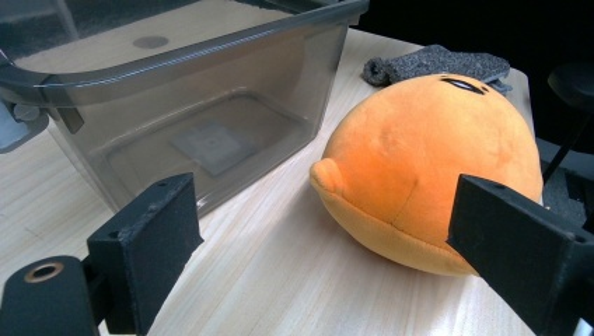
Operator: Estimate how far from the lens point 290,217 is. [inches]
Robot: 9 in.
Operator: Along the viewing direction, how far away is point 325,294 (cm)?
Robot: 19 cm.
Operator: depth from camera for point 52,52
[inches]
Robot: 8 in.
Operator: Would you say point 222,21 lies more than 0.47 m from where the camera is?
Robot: No.
